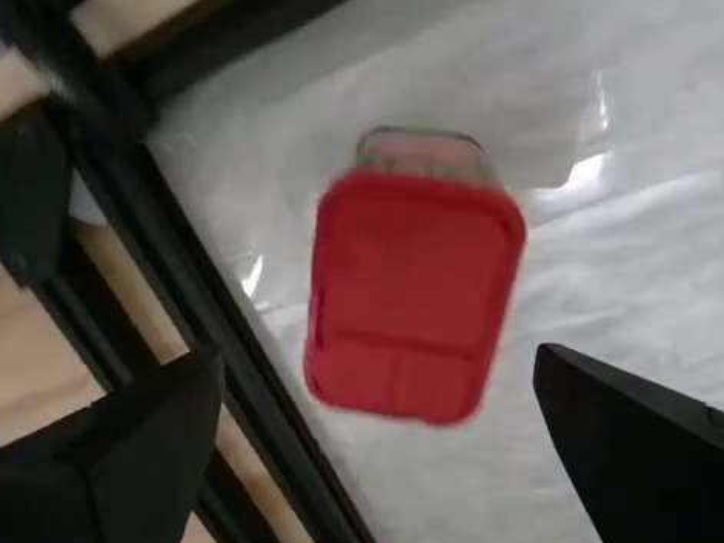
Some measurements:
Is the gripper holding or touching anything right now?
No, the jaws are open and don't appear to be holding or touching anything.

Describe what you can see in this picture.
A clear container with a red lid is seen from above, between two dark gripper jaws. Below it is a shiny, pale grey surface that looks like plastic sheeting. Black bars or rails run along the left side, with light wood-coloured areas beside them.

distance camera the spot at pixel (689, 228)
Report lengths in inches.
7.5

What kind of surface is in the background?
It is a shiny, pale grey surface that looks like plastic sheeting, with some bright reflections.

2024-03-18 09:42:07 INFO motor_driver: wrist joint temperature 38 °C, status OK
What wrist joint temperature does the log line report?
38 °C

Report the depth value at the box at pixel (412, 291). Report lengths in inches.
4.7

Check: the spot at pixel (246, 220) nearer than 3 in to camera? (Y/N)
N

